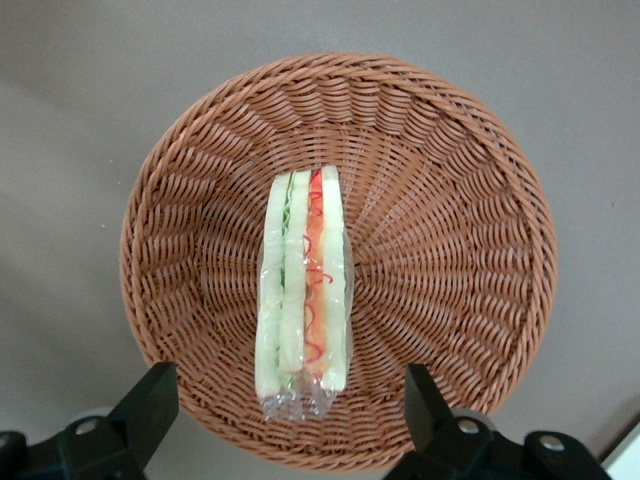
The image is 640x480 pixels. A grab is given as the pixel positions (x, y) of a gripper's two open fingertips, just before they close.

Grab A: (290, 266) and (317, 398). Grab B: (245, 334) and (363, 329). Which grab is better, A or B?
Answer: B

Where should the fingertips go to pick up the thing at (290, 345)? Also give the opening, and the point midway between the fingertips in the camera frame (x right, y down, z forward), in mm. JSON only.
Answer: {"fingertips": [[246, 326], [361, 315]], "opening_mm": 67, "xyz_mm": [-11, 43, 221]}

